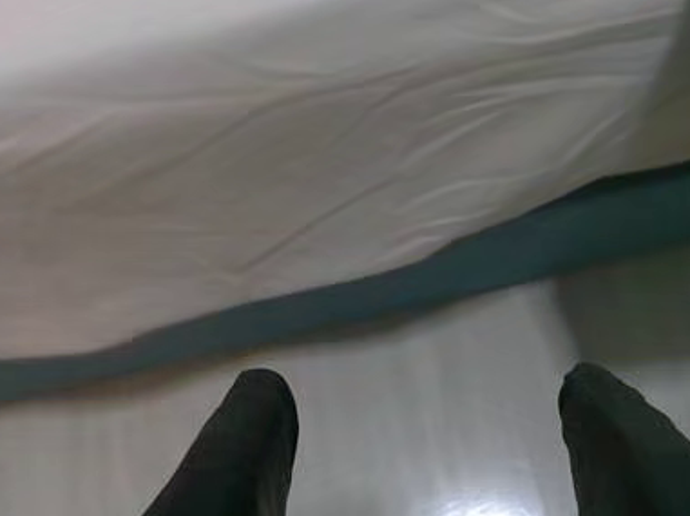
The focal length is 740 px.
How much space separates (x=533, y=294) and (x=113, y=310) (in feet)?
1.39

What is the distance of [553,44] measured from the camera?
14.17 inches

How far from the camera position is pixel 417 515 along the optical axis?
2.132ft

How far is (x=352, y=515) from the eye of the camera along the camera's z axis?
2.156 ft

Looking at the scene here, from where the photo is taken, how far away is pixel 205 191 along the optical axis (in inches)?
15.48

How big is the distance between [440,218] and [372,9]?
0.480 feet

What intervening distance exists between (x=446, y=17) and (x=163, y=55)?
0.13 meters

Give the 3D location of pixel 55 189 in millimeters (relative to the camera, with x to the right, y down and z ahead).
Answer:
(-142, -33, 373)

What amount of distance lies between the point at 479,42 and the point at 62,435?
55.0 centimetres

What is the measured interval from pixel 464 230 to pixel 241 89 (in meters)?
0.18

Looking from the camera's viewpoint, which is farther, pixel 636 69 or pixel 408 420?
pixel 408 420

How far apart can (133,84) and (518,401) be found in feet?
1.56

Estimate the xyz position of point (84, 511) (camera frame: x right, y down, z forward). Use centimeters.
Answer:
(-23.7, 23.1, 66.7)

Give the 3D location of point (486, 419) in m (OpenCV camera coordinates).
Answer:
(0.132, 0.150, 0.680)

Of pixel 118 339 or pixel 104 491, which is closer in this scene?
pixel 118 339

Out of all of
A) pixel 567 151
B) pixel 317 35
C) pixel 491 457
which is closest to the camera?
pixel 317 35

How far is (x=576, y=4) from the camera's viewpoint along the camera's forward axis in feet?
1.14

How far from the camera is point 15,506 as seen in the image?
2.221 ft

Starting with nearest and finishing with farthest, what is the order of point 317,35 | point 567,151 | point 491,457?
1. point 317,35
2. point 567,151
3. point 491,457

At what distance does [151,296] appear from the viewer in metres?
0.46

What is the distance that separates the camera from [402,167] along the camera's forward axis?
1.336ft

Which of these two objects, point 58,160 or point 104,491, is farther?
point 104,491

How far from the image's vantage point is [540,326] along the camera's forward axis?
2.341ft
